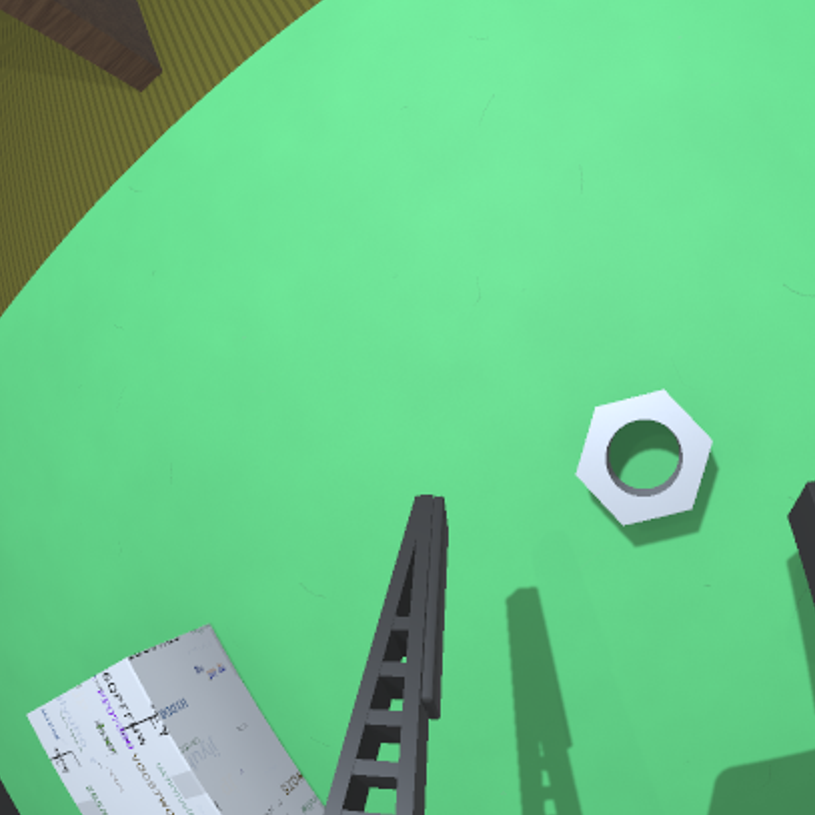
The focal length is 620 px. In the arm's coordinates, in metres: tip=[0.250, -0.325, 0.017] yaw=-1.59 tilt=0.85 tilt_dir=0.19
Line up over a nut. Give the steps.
Nut: at (655, 501)
Going straight down, the gripper lands at: (635, 484)
Offset right in the image ≈ 0.006 m
Offset up in the image ≈ -0.003 m
Image right, in the arm's axes = (cos(yaw), sin(yaw)) = (cos(-1.59), sin(-1.59)) = (-0.019, -1.000)
Image up, in the arm's axes = (-sin(yaw), cos(yaw)) = (1.000, -0.019)
Move = offset right × image right + offset up × image up = 0.006 × (-0.019, -1.000) + (-0.003) × (1.000, -0.019) = (-0.003, -0.006) m
Goal = tip + move = (0.250, -0.325) + (-0.003, -0.006) = (0.247, -0.331) m
Distance to move = √((-0.003)² + (-0.006)²) = 0.007 m
Lined up before moving (within 0.02 m)? 0.007 < 0.02, so yes
